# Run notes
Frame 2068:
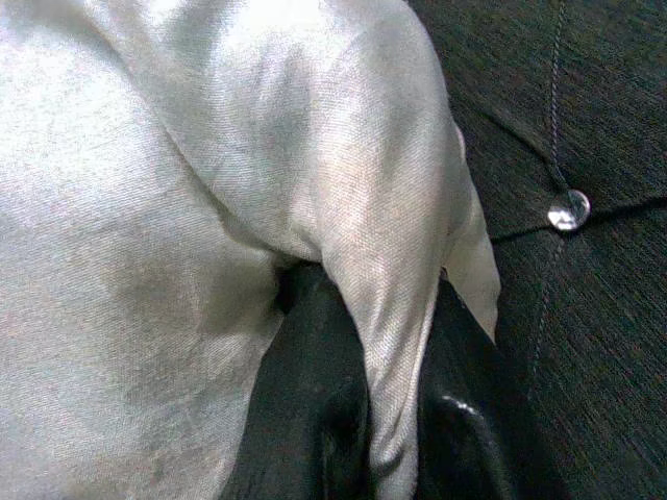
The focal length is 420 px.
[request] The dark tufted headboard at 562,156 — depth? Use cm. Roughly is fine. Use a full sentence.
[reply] The distance from the camera to the dark tufted headboard at 562,156 is 19 centimetres.
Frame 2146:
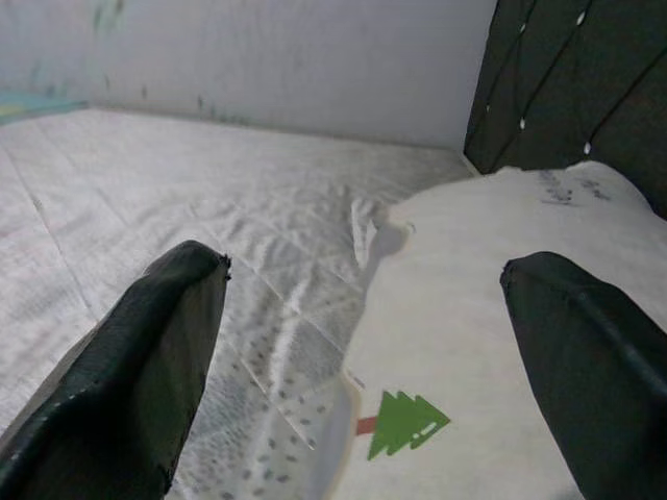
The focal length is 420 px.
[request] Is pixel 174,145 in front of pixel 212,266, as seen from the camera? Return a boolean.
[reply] False
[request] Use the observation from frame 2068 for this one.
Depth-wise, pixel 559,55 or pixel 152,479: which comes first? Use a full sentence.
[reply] In the depth comparison of pixel 559,55 and pixel 152,479, the closer one is pixel 152,479.
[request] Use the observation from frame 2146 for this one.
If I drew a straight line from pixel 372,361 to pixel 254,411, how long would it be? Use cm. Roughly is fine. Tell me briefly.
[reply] The distance of pixel 372,361 from pixel 254,411 is about 14 centimetres.
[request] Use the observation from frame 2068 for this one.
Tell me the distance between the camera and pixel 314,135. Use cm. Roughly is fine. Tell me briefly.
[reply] In camera coordinates, pixel 314,135 has a depth of 7 centimetres.
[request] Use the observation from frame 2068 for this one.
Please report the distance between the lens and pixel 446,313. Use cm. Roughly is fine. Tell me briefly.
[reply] The camera sees pixel 446,313 at a depth of 6 centimetres.
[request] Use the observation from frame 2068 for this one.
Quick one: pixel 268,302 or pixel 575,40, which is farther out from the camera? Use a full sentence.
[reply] Measured from the camera, the farther of pixel 575,40 and pixel 268,302 is pixel 575,40.
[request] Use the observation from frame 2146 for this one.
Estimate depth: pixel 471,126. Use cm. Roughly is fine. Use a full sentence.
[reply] From where the picture was taken, pixel 471,126 is about 123 centimetres away.
